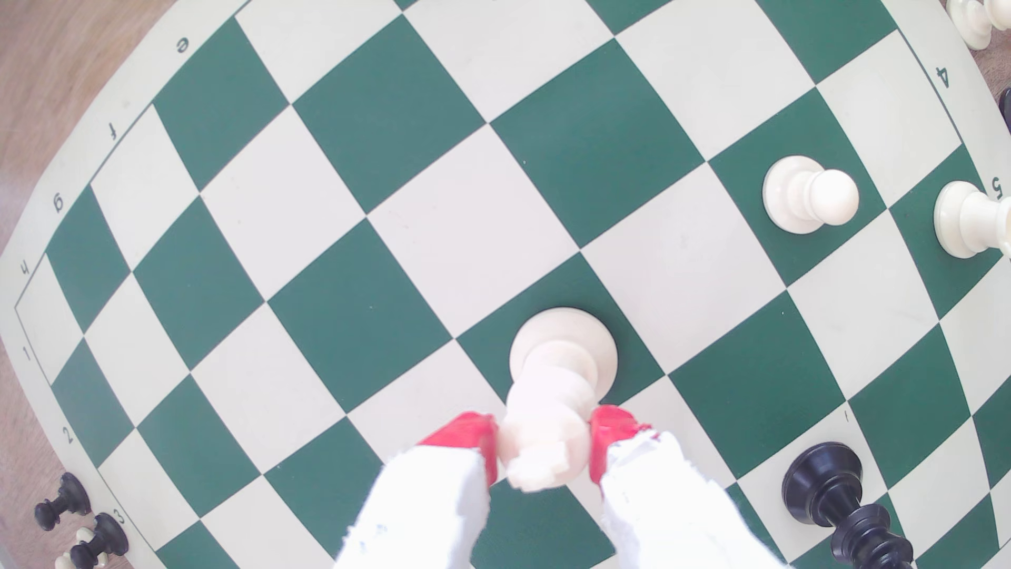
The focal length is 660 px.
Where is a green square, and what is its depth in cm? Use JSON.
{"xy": [598, 143], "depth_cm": 15.0}
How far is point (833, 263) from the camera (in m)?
0.151
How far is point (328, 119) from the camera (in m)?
0.153
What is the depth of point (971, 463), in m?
0.157
